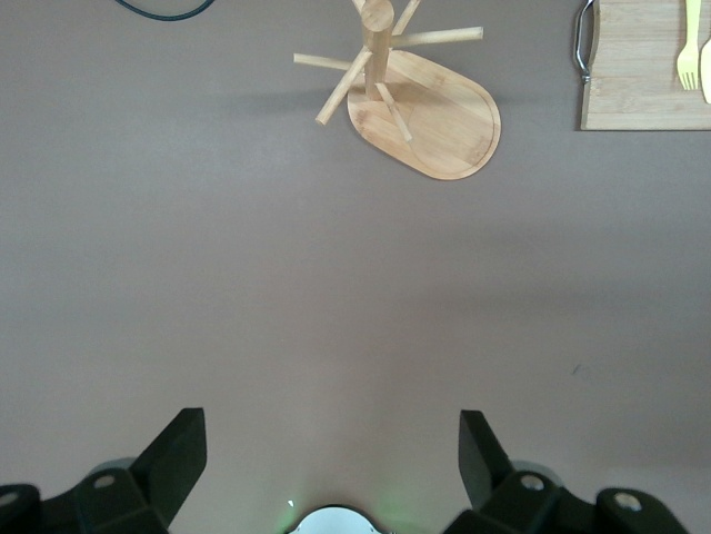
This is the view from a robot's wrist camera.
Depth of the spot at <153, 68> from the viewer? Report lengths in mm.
Estimated at 599 millimeters.
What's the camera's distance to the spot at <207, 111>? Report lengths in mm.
609 millimeters from the camera.
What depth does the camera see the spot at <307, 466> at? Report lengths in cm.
Roughly 72.1 centimeters.
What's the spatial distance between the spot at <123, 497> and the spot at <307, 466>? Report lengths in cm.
My estimate is 68.2 centimeters.
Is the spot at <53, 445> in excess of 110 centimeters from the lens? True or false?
false
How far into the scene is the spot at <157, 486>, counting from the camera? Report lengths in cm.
Looks like 11.7 centimeters.
